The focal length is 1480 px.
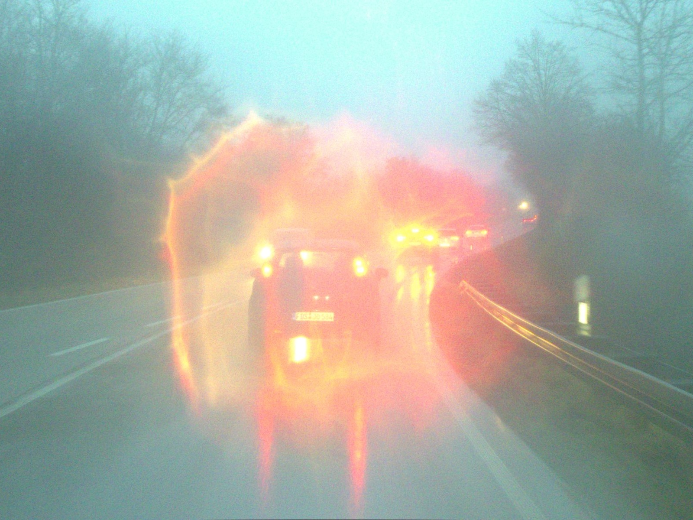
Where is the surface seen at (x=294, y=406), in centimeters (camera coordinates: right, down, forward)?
(-60, 169, 1727)

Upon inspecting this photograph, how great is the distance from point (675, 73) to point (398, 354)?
13809 millimetres

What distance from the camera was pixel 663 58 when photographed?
28.3 metres

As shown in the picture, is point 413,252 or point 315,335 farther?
point 413,252

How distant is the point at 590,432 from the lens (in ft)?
38.5

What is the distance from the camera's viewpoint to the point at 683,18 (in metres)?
28.7

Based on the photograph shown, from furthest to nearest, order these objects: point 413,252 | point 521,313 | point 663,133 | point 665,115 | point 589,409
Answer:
point 413,252 > point 665,115 > point 663,133 > point 521,313 > point 589,409

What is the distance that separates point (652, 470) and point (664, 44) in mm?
20126

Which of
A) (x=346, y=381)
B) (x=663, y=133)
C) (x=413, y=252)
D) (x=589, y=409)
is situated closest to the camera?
(x=589, y=409)

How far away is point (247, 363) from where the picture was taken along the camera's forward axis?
17.2 meters

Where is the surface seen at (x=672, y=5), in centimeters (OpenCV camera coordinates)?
(653, -506, 2979)

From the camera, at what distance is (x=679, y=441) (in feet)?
36.1

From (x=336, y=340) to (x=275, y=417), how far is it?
1.13m

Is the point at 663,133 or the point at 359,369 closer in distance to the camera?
the point at 359,369

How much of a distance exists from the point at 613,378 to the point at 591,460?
9.97 ft

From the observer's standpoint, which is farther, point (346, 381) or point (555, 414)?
point (346, 381)

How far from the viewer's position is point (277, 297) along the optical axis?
17.3 m

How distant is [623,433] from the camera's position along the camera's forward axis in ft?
37.1

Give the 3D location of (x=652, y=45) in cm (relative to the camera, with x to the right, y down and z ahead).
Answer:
(605, -421, 2944)

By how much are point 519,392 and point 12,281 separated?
101ft

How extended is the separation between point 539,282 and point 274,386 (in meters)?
4.84

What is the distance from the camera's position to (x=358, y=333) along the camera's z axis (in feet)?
56.9

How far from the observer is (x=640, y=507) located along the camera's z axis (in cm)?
832
